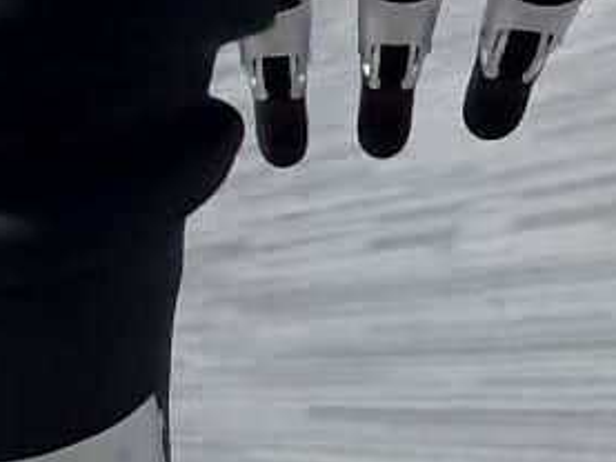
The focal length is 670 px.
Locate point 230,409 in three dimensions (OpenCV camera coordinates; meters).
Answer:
(-0.121, 0.279, 1.020)

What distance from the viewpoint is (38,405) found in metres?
0.058

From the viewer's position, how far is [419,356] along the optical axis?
0.923 metres

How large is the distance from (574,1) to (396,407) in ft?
2.551

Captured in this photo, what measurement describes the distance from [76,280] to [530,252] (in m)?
0.992

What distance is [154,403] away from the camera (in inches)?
2.77

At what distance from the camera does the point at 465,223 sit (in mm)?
1109

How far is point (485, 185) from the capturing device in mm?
1160

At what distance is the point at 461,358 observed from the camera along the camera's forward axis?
0.887 meters

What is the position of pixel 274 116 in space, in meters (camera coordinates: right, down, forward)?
(-0.009, -0.029, 0.177)

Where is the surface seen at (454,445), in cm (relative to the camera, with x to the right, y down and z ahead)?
(17.5, 25.7, 78.6)

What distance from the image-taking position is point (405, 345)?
0.953 metres

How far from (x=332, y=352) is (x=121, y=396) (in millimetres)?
965

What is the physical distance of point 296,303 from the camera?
3.804 ft

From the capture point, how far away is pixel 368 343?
3.260 feet
